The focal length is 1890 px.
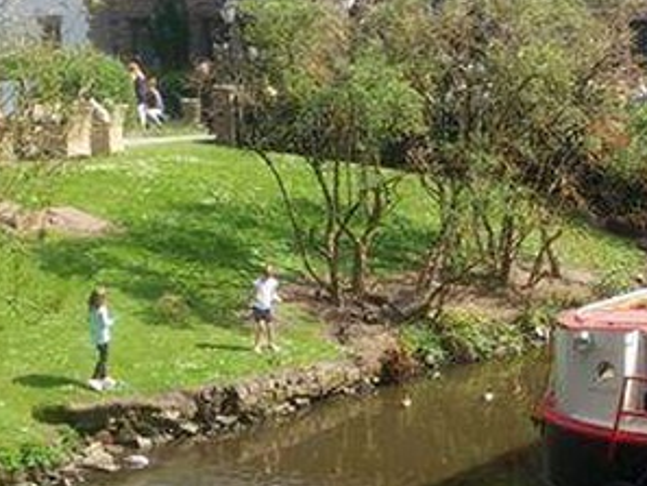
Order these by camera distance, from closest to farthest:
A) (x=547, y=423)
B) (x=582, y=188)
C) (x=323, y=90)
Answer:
1. (x=547, y=423)
2. (x=323, y=90)
3. (x=582, y=188)

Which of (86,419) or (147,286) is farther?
(147,286)

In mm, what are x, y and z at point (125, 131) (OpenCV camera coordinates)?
(-4006, -2246, 38201)

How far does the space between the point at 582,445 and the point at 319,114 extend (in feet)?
30.6

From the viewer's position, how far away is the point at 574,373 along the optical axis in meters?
18.1

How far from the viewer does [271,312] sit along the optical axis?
2479 cm

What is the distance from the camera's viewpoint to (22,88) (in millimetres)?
16750

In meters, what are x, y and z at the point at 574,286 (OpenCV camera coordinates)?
(3.89, 0.68, 29.42)

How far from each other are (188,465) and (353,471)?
187 centimetres

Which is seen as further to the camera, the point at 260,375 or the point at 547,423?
the point at 260,375

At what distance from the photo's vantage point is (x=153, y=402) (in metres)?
22.3

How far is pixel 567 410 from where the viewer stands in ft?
59.6

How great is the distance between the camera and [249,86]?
87.8ft

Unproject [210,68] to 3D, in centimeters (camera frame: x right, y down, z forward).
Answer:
(-193, -297, 3217)

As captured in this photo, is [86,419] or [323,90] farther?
[323,90]

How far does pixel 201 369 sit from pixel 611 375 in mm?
7220

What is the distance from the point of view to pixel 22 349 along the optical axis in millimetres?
23065

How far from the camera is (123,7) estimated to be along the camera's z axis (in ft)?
149

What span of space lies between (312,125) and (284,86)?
0.70 metres

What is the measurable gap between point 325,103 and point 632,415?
9.32 m

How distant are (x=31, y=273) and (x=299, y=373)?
4058 mm

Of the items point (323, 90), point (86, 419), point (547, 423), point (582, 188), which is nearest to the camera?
point (547, 423)

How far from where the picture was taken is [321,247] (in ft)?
94.6
